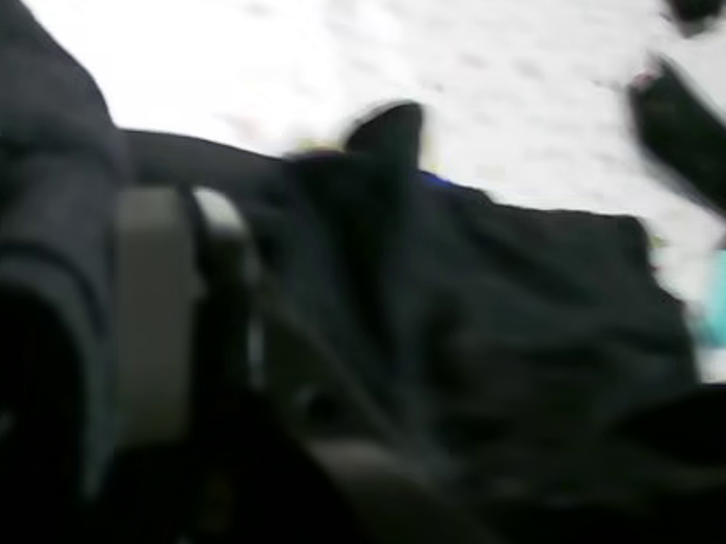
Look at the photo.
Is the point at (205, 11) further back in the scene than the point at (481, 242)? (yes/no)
no
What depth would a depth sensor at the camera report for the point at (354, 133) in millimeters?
378 millimeters
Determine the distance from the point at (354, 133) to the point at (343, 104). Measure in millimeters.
18 millimeters
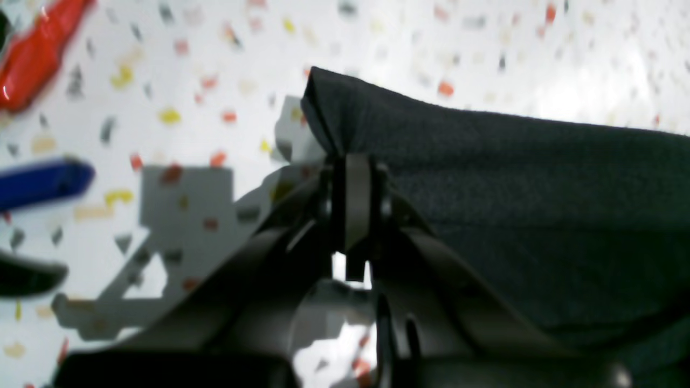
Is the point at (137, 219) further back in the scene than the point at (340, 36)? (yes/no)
no
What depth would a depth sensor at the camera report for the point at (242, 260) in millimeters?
70 millimeters
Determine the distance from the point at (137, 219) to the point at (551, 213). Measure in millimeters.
225 millimeters
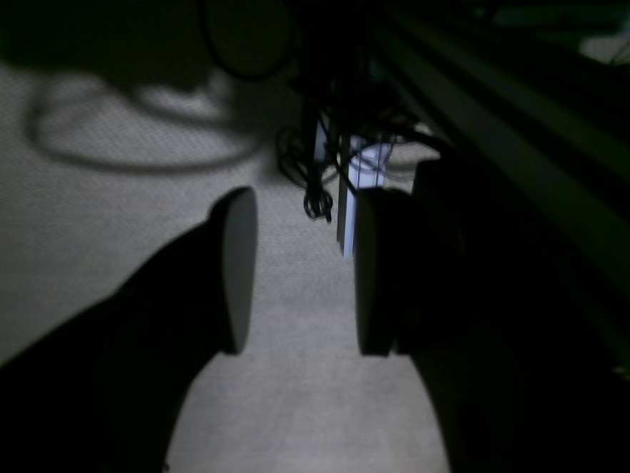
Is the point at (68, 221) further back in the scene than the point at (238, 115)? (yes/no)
yes
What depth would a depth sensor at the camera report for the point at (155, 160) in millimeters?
635 millimeters
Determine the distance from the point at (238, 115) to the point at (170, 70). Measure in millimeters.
112 millimeters
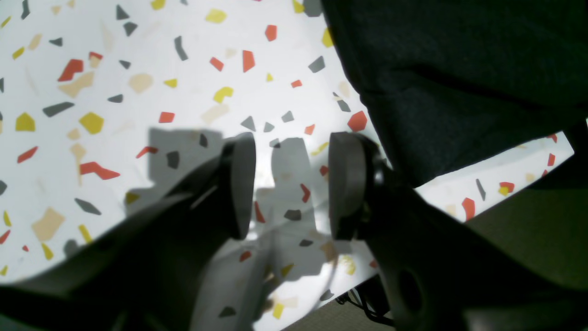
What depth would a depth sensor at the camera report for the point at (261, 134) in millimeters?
155 millimeters
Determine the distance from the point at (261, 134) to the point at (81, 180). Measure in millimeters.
105 millimeters
